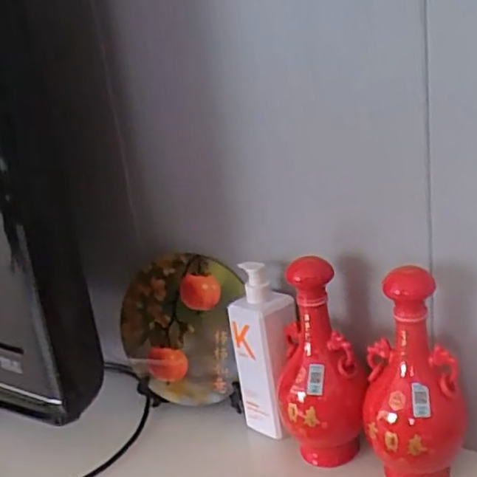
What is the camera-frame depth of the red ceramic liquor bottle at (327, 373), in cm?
60.5
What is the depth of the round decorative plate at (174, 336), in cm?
73.1
